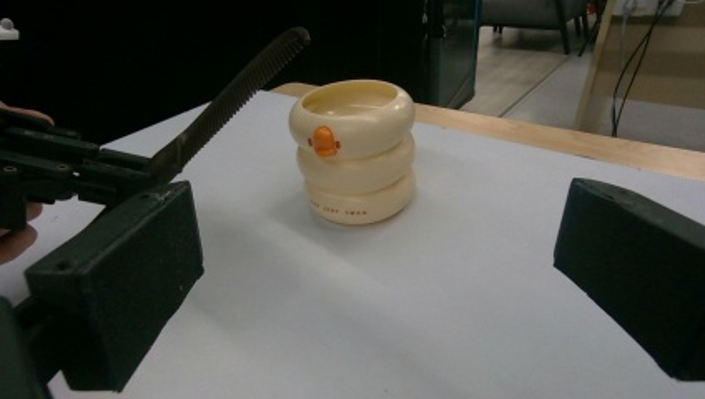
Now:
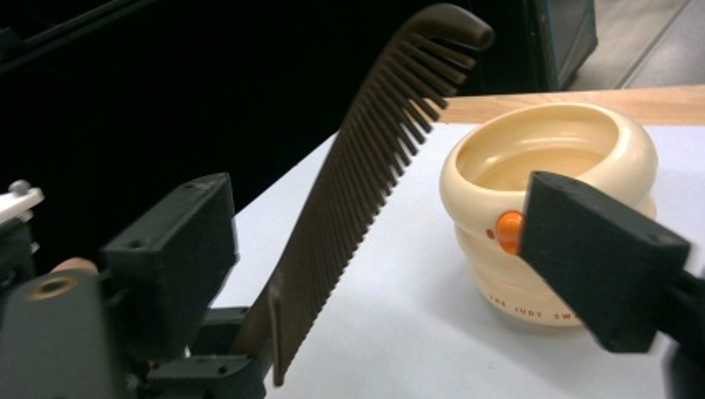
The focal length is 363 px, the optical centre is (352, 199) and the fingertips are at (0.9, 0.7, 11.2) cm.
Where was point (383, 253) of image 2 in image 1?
[247, 181]
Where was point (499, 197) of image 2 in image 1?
[319, 118]
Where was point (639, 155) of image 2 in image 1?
[399, 108]
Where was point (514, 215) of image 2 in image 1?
[325, 129]
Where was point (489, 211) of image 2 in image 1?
[312, 127]
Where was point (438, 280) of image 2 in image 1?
[281, 198]
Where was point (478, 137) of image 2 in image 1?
[320, 93]
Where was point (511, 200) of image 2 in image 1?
[325, 120]
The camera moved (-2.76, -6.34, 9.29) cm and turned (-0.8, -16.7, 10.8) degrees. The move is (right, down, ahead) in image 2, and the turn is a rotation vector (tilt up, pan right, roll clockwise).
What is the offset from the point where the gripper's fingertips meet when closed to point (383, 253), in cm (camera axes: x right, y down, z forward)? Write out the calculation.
Same point in image 1: (247, 181)
Lens distortion: small
With the camera's turn undone = (247, 181) rotated by (0.8, 16.7, -10.8) degrees = (353, 186)
Parallax in y = 186 - 253 = -67 px
Pixels from centre = 186 - 199 = -13 px
Depth = (focal length * move down - pixels from centre * move ahead) / parallax = (363 * (-6.34) - (-13) * 9.29) / (-67) = (-2301.42 - (-120.77)) / (-67) = -2180.65 / (-67) = 32.5 cm
Right of the camera = (x - centre x) * depth / focal length = (383 - 352) * 32.5 / 363 = 2.8 cm
Down from the camera = (y - centre y) * depth / focal length = (253 - 199) * 32.5 / 363 = 4.8 cm
Offset = (right, down, depth) - fingertips = (2.8, 4.8, 32.5) - (0.9, 0.7, 11.2) = (1.9, 4.1, 21.3) cm
Between the fingers? no
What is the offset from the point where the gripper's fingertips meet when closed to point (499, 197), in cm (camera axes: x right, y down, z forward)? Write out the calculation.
Same point in image 1: (319, 118)
Lens distortion: small
With the camera's turn undone = (319, 118) rotated by (0.8, 16.7, -10.8) degrees = (410, 109)
Parallax in x = 410 - 499 = -89 px
Pixels from centre = 410 - 352 = 58 px
Depth = (focal length * move right - pixels from centre * move ahead) / parallax = (363 * (-2.76) - 58 * 9.29) / (-89) = (-1001.88 - 538.82) / (-89) = -1540.7 / (-89) = 17.3 cm
Right of the camera = (x - centre x) * depth / focal length = (499 - 352) * 17.3 / 363 = 7.0 cm
Down from the camera = (y - centre y) * depth / focal length = (197 - 199) * 17.3 / 363 = -0.1 cm
Offset = (right, down, depth) - fingertips = (7.0, -0.1, 17.3) - (0.9, 0.7, 11.2) = (6.1, -0.8, 6.1) cm
Between the fingers? no
